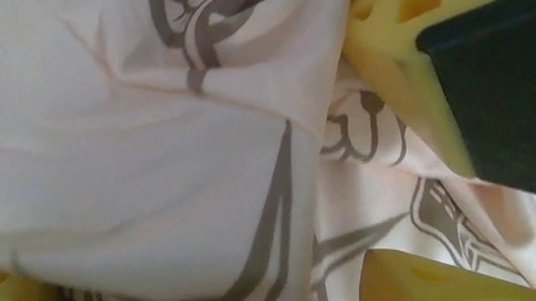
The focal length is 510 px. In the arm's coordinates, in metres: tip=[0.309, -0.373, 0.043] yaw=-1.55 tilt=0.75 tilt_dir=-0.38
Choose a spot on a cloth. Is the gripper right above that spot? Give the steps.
Cloth: at (68, 77)
Going straight down, the gripper lands at: (208, 280)
Offset right in the image ≈ -0.027 m
Offset up in the image ≈ 0.037 m
Image right, in the arm's axes = (cos(yaw), sin(yaw)) = (cos(-1.55), sin(-1.55)) = (0.021, -1.000)
Image up, in the arm's axes = (-sin(yaw), cos(yaw)) = (1.000, 0.021)
Move = offset right × image right + offset up × image up = -0.027 × (0.021, -1.000) + 0.037 × (1.000, 0.021) = (0.036, 0.028) m
Target = tip + move = (0.309, -0.373) + (0.036, 0.028) = (0.345, -0.345) m
Distance to move = √(0.036² + 0.028²) = 0.046 m
Lined up (within 0.02 m)? 0.046 ≥ 0.02, so no
